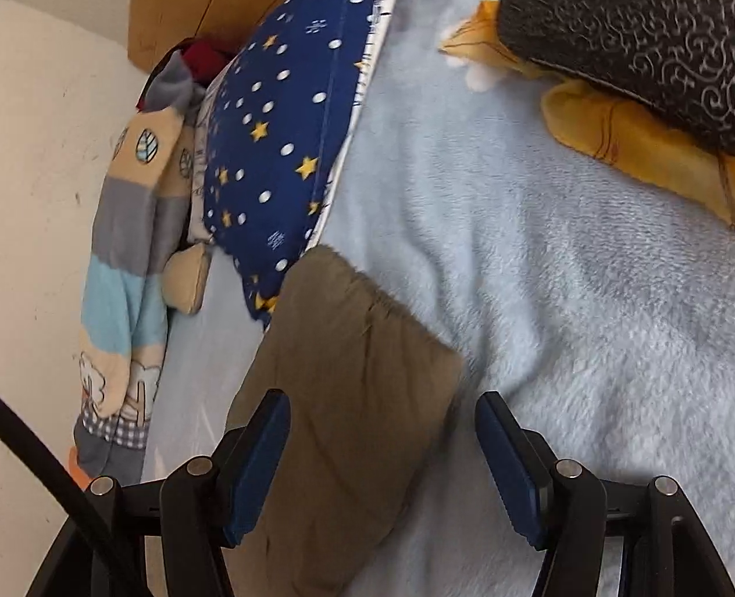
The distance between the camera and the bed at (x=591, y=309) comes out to 10 cm.
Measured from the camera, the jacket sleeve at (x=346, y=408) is 14 cm away.
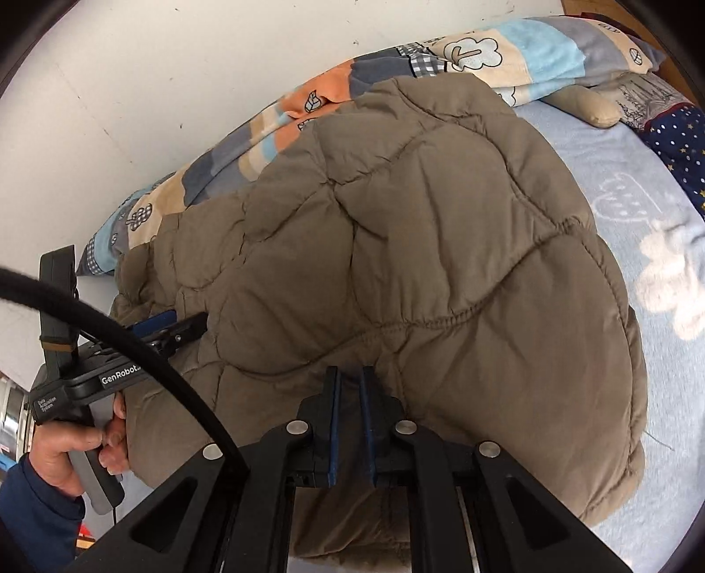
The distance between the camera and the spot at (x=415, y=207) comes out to 12 cm.
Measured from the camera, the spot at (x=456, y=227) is 11 cm away.
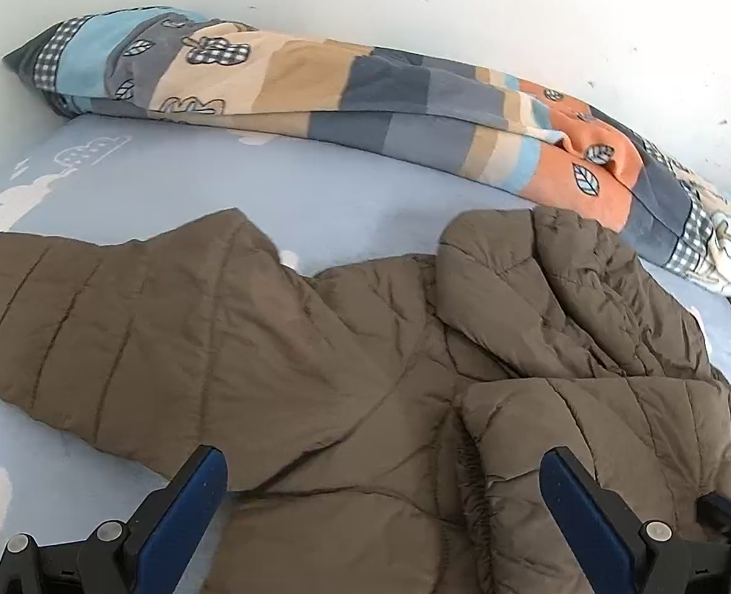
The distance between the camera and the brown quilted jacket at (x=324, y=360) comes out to 20 cm.
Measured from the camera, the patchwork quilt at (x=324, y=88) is 47 cm away.
